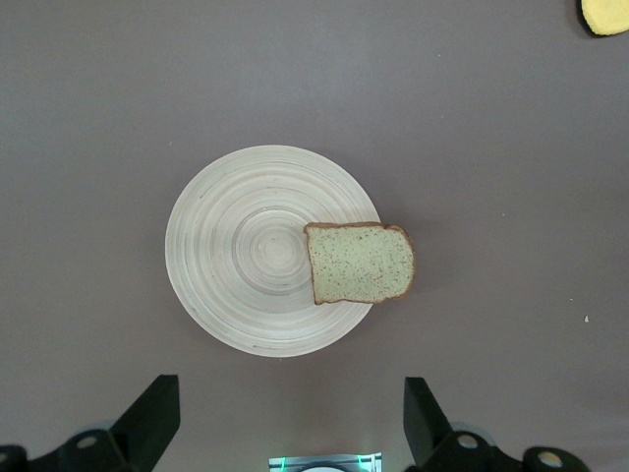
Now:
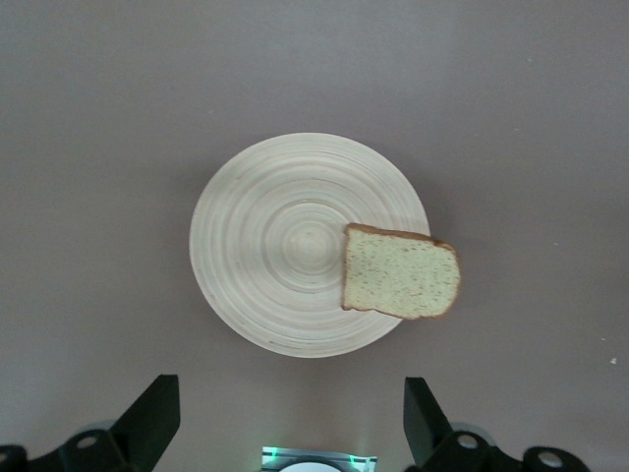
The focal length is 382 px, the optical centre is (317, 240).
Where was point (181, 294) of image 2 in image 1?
[167, 315]
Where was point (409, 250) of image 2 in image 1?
[363, 237]
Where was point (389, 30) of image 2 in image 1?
[312, 50]
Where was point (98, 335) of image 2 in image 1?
[96, 367]
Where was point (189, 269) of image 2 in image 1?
[171, 290]
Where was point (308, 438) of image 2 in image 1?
[310, 442]
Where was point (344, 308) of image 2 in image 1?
[316, 303]
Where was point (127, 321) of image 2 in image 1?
[121, 348]
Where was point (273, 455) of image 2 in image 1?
[282, 467]
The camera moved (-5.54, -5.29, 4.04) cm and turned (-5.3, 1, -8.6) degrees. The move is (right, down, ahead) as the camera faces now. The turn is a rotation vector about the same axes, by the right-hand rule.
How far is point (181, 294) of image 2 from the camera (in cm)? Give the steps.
Match in image 1: (167, 315)
Lens distortion: small
With the camera's turn undone = (167, 315) rotated by (5.3, -1, 8.6) degrees = (154, 256)
Shift in y = 256 - 294 = -38 px
Pixels from centre = 256 - 240 = 16 px
Depth = (focal length · move down - pixels from centre · move ahead) / shift = (382 · (-5.29) - 16 · 4.04) / (-38) = (-2020.78 - 64.64) / (-38) = -2085.42 / (-38) = 54.9 cm
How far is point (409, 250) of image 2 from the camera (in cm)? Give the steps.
Match in image 1: (363, 237)
Lens distortion: small
With the camera's turn undone = (363, 237) rotated by (5.3, -1, 8.6) degrees = (359, 208)
Shift in x = 359 - 409 = -50 px
Pixels from centre = 359 - 317 = 42 px
Depth = (focal length · move right - pixels from centre · move ahead) / shift = (382 · (-5.54) - 42 · 4.04) / (-50) = (-2116.28 - 169.68) / (-50) = -2285.96 / (-50) = 45.7 cm
